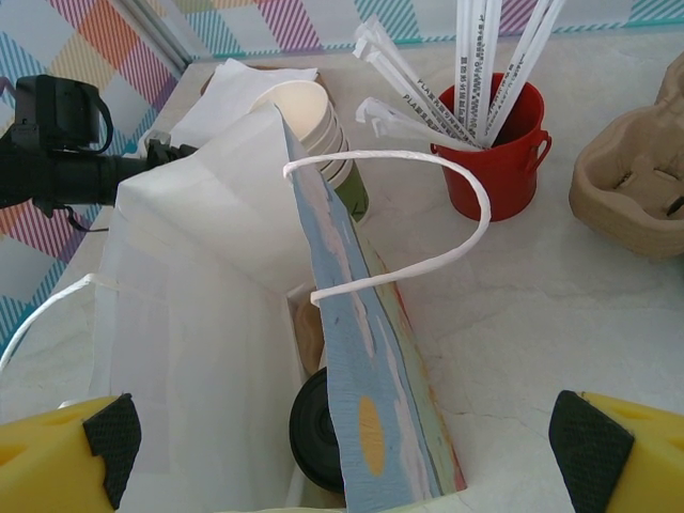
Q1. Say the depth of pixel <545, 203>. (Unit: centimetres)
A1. 43.4

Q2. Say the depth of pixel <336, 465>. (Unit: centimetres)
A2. 27.7

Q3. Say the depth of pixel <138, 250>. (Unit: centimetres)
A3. 26.2

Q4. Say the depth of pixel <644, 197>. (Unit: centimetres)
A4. 35.5

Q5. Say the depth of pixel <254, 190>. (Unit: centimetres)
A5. 28.5

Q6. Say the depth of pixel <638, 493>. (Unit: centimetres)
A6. 6.7

